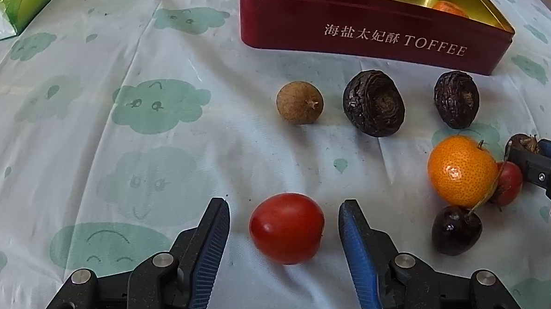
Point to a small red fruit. (509, 182)
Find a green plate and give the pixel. Can't see any green plate.
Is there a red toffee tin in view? Yep.
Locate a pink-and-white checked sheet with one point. Pink-and-white checked sheet not found.
